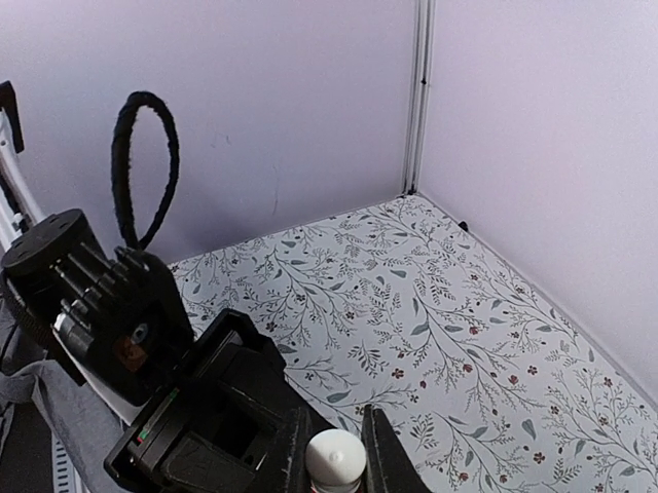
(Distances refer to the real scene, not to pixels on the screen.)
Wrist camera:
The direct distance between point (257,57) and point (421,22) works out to 365 mm.
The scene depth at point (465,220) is 753 mm.
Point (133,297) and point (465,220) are 765 mm apart.
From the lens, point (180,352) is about 107 mm away.
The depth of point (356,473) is 64 mm.
